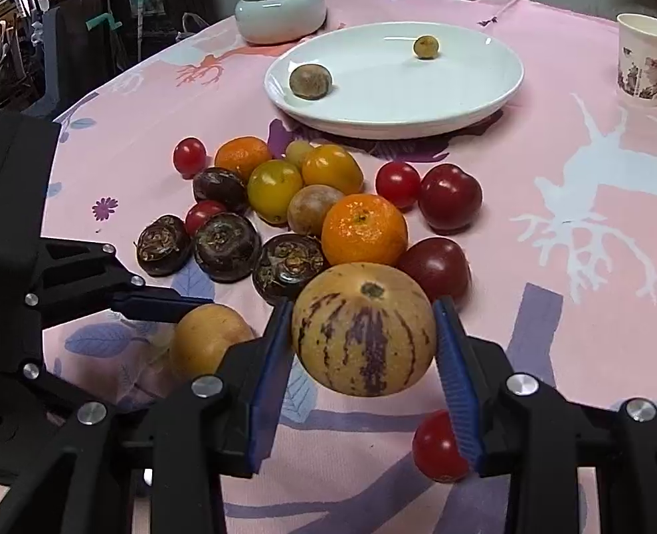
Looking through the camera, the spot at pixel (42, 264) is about 16.9 centimetres away.
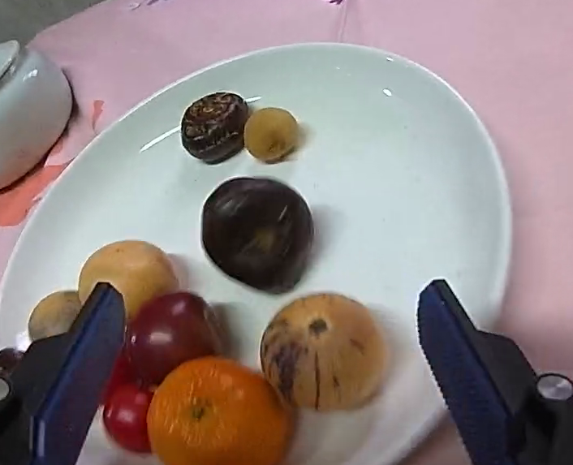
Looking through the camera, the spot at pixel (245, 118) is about 27.4 centimetres away.
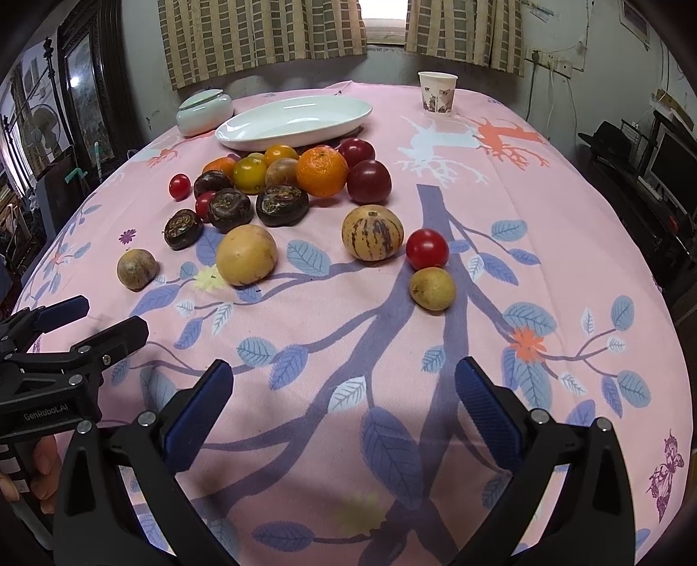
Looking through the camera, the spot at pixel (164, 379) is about 13.3 centimetres away.
